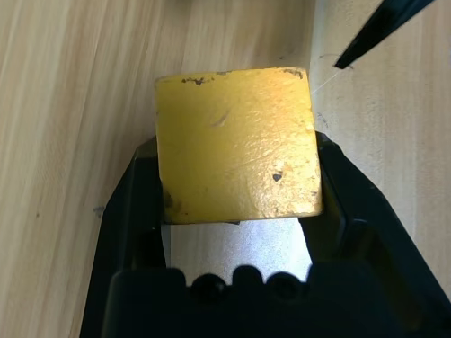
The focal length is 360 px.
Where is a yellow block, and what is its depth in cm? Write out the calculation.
Location: (237, 139)
Opposite edges: (158, 151), (315, 140)
Size in the image = √((315 - 158)² + (151 - 140)²) = 157 px
Physical size ≈ 4.4 cm
Distance = focal length · physical size / size in the image = 360 · 4.4 / 157 = 10.1 cm
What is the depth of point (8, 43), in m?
0.23
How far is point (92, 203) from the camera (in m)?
0.21
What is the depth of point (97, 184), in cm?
21.5
